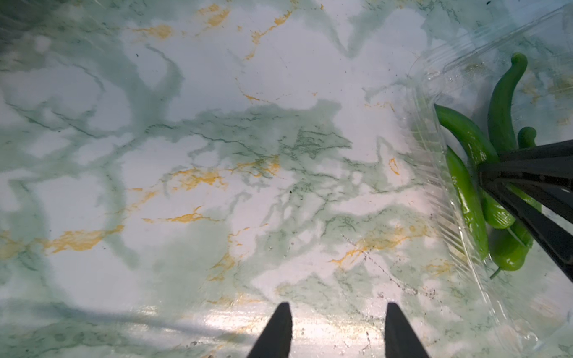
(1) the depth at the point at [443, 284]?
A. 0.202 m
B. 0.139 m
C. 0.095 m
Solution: A
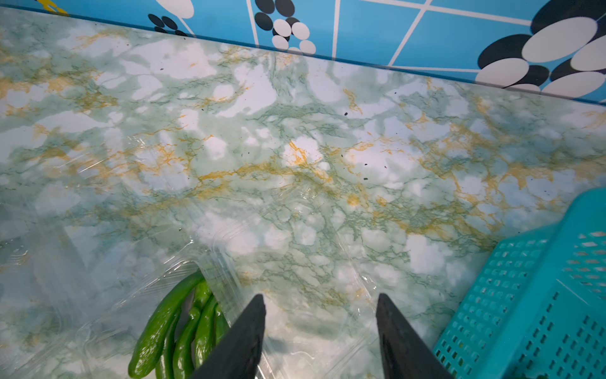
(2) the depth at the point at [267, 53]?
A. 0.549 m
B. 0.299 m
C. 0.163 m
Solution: B
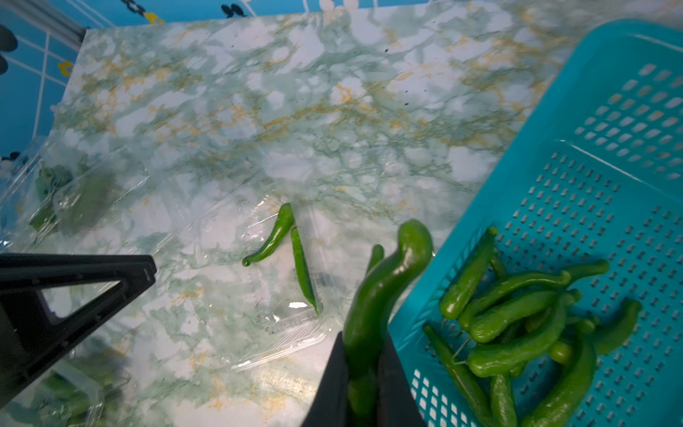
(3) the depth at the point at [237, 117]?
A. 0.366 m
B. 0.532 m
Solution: A
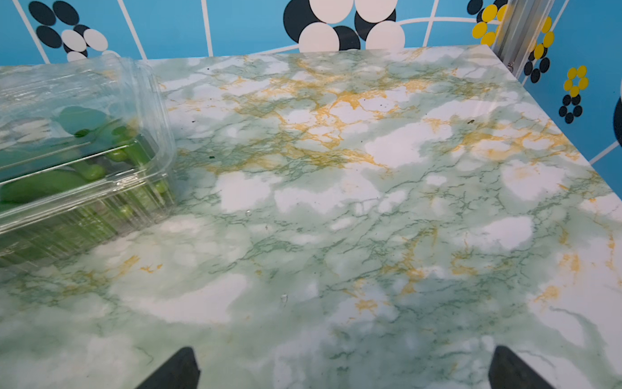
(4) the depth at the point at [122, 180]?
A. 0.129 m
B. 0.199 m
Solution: B
